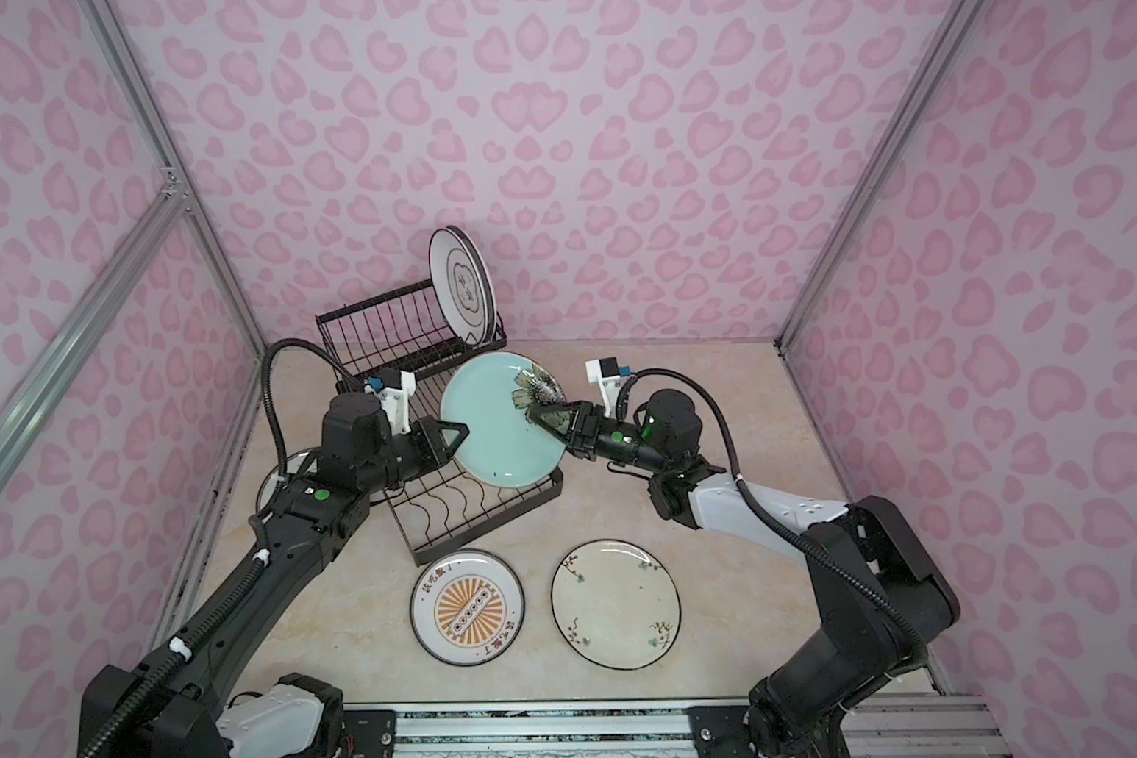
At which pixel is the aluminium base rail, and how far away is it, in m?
(693, 751), 0.741 m
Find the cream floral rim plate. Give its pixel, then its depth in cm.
(615, 604), 86.1 cm
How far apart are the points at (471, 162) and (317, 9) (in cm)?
31.2
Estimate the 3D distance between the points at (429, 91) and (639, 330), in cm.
66.4
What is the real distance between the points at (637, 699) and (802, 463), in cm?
54.4
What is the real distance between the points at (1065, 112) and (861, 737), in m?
0.838
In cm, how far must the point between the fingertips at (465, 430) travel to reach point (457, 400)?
4.4
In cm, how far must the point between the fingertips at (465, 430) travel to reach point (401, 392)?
11.3
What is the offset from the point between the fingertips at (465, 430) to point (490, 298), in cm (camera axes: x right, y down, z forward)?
3.5, -19.6, 5.3
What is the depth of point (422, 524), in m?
0.944
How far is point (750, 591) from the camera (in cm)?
88.0
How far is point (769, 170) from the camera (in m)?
0.961
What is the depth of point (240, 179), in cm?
96.5
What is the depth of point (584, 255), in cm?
109.4
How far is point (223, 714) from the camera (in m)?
0.436
